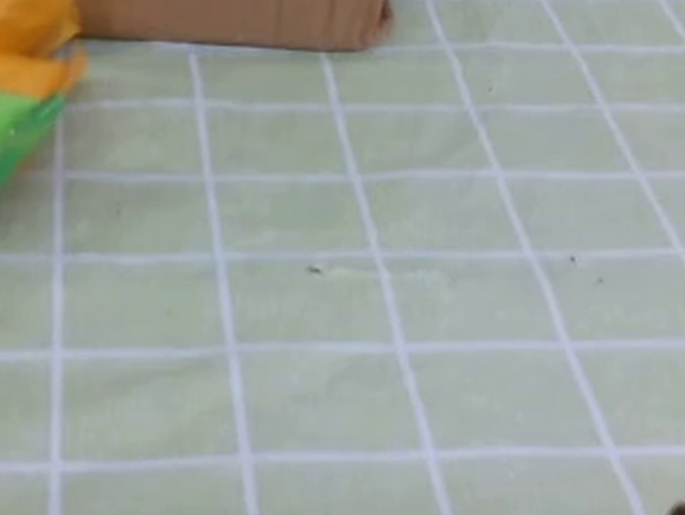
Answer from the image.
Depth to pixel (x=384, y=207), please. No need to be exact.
Approx. 429 mm

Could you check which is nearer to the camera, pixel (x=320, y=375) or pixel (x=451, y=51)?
Pixel (x=320, y=375)

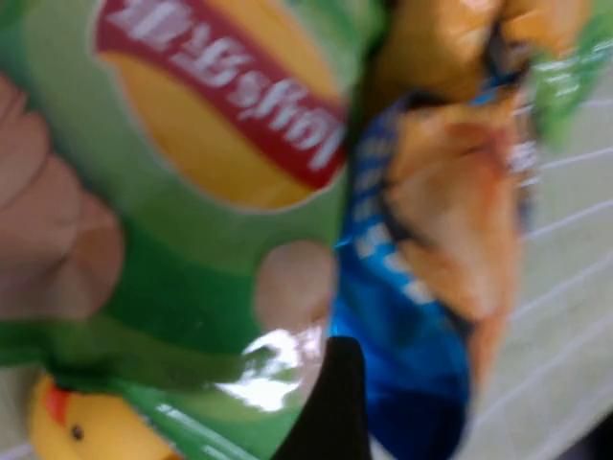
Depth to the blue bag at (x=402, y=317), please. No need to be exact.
Approx. 173 mm

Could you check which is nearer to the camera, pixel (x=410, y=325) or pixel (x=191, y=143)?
Pixel (x=191, y=143)

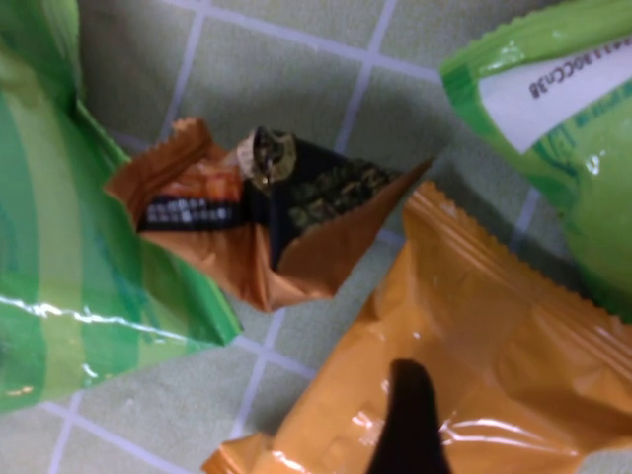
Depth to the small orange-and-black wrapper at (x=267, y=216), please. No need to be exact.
Approx. 112 mm

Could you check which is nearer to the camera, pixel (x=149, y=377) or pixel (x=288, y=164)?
Pixel (x=288, y=164)

